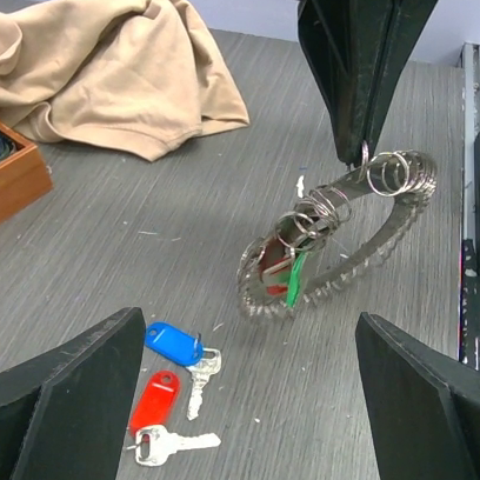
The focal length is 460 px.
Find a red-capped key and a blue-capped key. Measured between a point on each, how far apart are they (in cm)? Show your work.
Red-capped key: at (157, 400), depth ~ 30.8 cm
Blue-capped key: at (180, 347), depth ~ 33.1 cm
Offset across the image ~ 3.4 cm
Depth offset = 33.1 - 30.8 = 2.3 cm
Distance = sqrt(offset across the image**2 + depth offset**2) = sqrt(3.4**2 + 2.3**2) = 4.1 cm
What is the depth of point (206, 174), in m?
0.45
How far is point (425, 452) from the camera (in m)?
0.09
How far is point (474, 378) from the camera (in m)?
0.09
